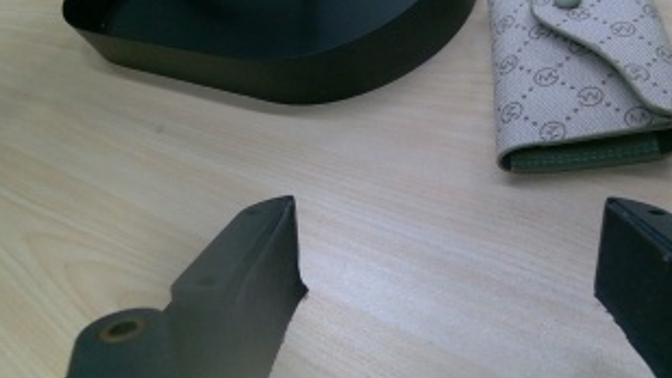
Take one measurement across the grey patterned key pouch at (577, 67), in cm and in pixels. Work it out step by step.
Actual span ≈ 6.2 cm
Opposite edges: (497, 98), (666, 34)
Span in pixels = √((666 - 497)² + (98 - 34)²) = 181 px
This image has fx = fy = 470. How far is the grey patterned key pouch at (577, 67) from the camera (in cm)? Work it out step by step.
Depth = focal length × actual span / span in pixels = 470 × 6.2 / 181 = 16.1 cm
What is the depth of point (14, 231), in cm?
24.2
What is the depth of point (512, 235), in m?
0.163
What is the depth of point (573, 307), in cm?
14.4
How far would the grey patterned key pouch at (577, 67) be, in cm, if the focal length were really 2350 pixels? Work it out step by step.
Depth = focal length × actual span / span in pixels = 2350 × 6.2 / 181 = 80.5 cm
